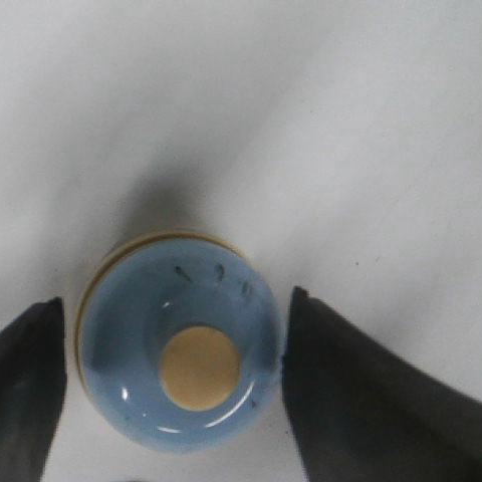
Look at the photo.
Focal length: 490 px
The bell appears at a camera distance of 4.6 in.
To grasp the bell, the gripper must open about 2.2 in.
